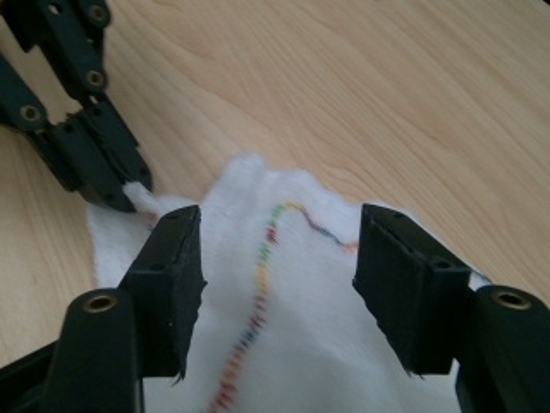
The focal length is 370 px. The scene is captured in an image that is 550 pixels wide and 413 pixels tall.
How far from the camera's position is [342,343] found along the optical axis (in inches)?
5.70

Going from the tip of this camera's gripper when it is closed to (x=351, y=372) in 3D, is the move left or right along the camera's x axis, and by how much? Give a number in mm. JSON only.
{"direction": "right", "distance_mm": 28}

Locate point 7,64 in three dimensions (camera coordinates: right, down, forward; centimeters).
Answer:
(-8.0, -4.3, 10.6)

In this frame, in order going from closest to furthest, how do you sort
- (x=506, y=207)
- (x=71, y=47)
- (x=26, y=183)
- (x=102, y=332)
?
1. (x=102, y=332)
2. (x=71, y=47)
3. (x=26, y=183)
4. (x=506, y=207)

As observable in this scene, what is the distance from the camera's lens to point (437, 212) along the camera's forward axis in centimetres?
20.3

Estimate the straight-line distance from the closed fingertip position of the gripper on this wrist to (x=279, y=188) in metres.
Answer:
0.069

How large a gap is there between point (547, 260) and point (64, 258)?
235mm

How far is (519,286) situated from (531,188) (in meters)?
0.071

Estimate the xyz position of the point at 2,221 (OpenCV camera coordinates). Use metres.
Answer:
(-0.110, 0.006, 0.142)

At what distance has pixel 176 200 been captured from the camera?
0.541ft

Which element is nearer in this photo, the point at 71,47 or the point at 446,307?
the point at 446,307

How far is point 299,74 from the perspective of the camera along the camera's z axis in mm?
231

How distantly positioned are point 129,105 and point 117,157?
0.065m

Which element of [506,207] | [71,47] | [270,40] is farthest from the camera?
[270,40]

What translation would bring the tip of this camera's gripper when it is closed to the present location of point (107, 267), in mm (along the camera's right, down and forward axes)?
(-65, 15, 25)

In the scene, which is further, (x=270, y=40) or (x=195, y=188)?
(x=270, y=40)

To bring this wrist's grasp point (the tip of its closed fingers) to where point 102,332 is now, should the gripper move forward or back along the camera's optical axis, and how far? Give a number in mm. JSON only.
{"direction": "back", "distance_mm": 56}

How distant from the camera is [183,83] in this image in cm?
20.3

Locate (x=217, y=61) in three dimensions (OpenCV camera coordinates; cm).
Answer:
(-3.4, -8.6, 21.9)

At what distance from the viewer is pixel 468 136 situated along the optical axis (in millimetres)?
241

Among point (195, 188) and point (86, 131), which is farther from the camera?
point (195, 188)

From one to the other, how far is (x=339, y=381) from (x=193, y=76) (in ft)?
0.555

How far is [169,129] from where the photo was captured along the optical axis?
0.185 meters

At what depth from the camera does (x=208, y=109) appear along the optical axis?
198mm

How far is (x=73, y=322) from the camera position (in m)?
0.058
